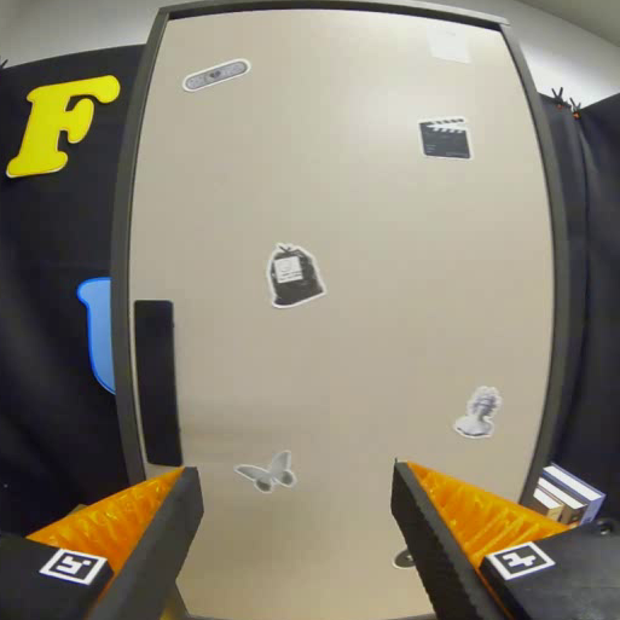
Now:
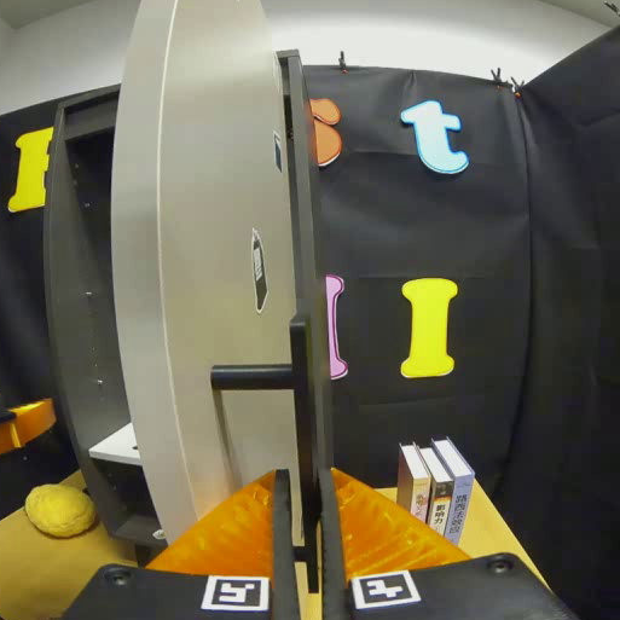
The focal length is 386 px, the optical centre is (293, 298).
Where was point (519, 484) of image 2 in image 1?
hidden
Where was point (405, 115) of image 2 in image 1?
hidden
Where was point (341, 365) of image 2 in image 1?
hidden
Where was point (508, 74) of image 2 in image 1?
[568, 94]
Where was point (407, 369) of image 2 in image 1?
hidden
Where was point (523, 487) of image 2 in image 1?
hidden
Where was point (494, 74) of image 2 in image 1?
[556, 93]
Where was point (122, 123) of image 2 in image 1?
moved
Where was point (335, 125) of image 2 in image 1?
hidden
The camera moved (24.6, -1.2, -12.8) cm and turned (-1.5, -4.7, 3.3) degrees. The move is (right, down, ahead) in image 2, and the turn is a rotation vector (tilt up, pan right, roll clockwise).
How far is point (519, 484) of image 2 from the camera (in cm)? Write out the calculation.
In image 1: hidden, so can't triangulate
Depth ≈ 89.6 cm
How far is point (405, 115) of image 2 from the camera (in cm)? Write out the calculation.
In image 1: hidden, so can't triangulate
Depth ≈ 93.9 cm
